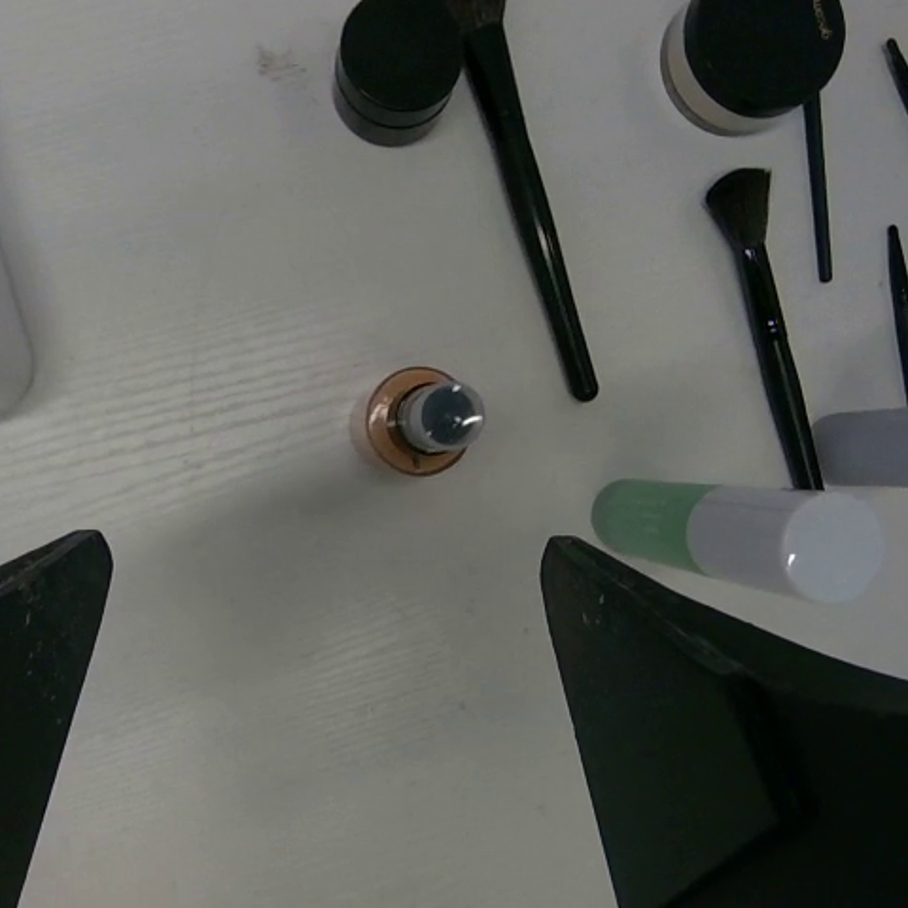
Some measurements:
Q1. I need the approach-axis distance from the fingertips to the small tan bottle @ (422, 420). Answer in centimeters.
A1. Around 5.6cm forward.

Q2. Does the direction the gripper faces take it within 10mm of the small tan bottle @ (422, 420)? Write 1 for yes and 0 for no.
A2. 0

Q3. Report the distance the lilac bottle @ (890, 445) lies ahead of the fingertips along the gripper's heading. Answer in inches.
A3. It's 3.8in.

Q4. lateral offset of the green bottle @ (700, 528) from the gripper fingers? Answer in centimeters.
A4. 11.2cm right.

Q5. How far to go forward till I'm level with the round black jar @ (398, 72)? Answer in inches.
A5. Close to 7.5in.

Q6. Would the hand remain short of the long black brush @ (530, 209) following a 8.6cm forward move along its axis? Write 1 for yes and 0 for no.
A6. 1

